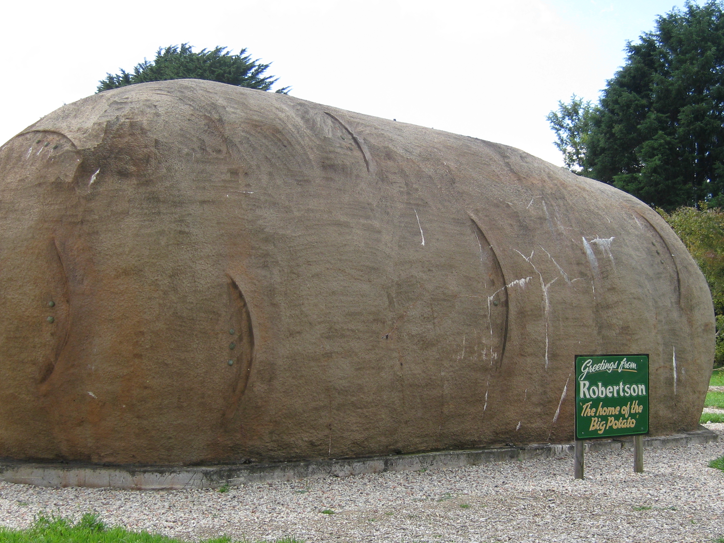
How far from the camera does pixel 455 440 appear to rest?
781cm

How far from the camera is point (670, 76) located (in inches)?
1081

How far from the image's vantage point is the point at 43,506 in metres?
5.90

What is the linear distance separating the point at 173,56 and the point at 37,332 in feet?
74.8

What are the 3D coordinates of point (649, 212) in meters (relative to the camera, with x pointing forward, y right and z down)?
(10.66, 3.95, -0.80)

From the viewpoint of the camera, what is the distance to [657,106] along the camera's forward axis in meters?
27.2

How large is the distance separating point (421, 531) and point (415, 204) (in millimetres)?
3644

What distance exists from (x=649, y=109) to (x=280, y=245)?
23893 mm

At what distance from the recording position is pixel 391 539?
5000mm

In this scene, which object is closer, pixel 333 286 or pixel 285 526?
pixel 285 526

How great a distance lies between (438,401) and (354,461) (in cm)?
106

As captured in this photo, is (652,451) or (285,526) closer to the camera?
(285,526)

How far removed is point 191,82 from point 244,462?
3.68m

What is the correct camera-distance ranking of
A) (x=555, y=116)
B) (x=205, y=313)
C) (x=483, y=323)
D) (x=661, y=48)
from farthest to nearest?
(x=555, y=116)
(x=661, y=48)
(x=483, y=323)
(x=205, y=313)

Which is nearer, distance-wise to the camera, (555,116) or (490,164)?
(490,164)

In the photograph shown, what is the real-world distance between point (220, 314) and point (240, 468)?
1.31 metres

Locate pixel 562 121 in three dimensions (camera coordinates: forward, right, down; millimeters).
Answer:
(38080, 9748, -7264)

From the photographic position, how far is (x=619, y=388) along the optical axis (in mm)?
7815

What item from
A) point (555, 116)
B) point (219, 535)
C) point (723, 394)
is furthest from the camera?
point (555, 116)

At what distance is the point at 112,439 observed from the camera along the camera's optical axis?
6.60 meters

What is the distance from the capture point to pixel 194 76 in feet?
89.3

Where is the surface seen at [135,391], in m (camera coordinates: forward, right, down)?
(6.51, -1.85, 0.99)

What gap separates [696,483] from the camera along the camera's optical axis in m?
7.07
